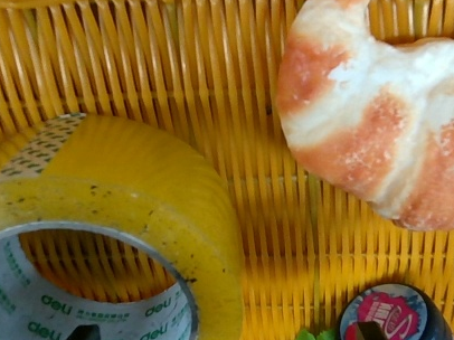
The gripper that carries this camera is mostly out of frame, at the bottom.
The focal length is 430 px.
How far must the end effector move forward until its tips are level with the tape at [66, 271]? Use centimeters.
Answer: 3.3 centimeters ahead.
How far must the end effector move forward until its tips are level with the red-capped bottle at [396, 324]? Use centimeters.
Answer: 2.0 centimeters ahead.
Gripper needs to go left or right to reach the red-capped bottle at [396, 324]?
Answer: For the red-capped bottle at [396, 324], it's right.
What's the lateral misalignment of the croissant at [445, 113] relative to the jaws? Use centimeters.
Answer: Roughly 6.4 centimeters to the right for the croissant at [445, 113].
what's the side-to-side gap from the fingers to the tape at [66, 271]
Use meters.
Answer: It comes to 0.076 meters to the left.
